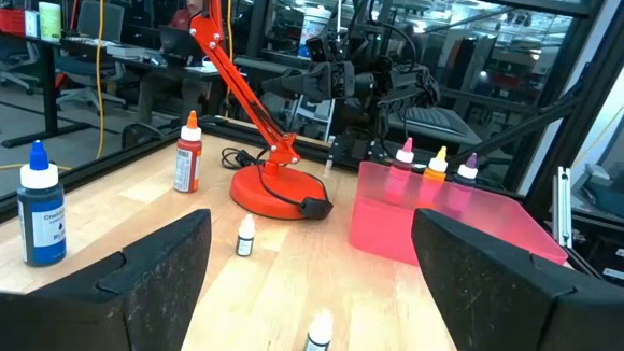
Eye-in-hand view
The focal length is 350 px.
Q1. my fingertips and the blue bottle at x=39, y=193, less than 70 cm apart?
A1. yep

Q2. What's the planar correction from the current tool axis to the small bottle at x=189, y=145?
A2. Move the gripper 14.3 cm left and 8.5 cm down.

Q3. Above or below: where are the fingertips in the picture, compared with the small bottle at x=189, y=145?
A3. The fingertips appear below the small bottle at x=189, y=145 in the picture.

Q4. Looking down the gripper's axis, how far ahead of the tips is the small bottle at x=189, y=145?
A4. 37.4 cm or so.

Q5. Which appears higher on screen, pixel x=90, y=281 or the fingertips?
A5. In the picture, the fingertips appear higher than pixel x=90, y=281.

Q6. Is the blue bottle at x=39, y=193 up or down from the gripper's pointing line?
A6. To aim directly at the blue bottle at x=39, y=193, the end effector must shift, in its own frame, down.

